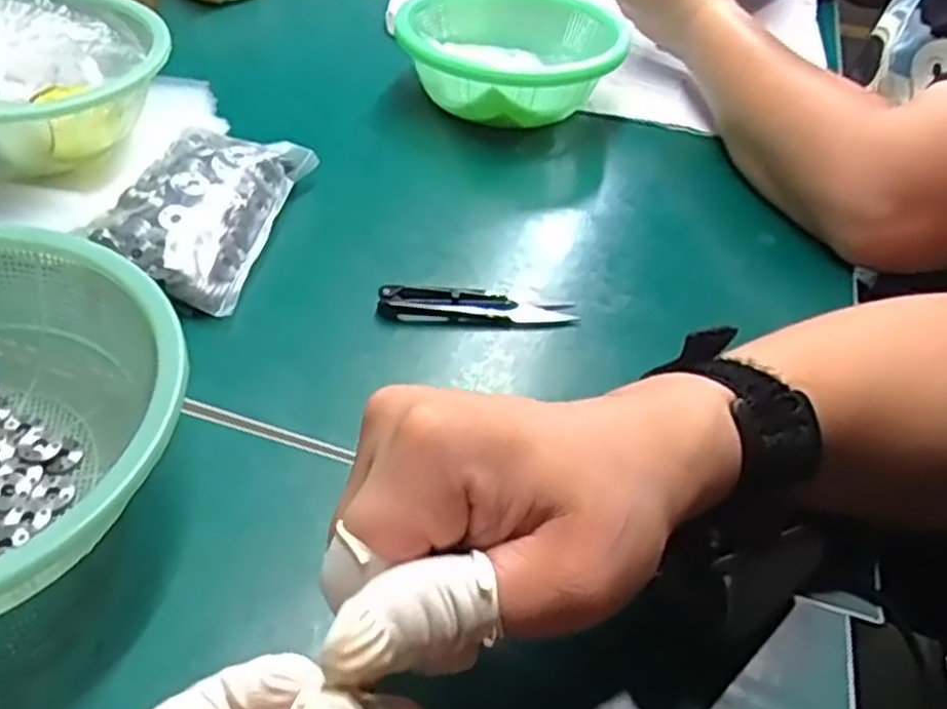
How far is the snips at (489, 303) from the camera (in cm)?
42.3
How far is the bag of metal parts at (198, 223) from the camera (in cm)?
45.2
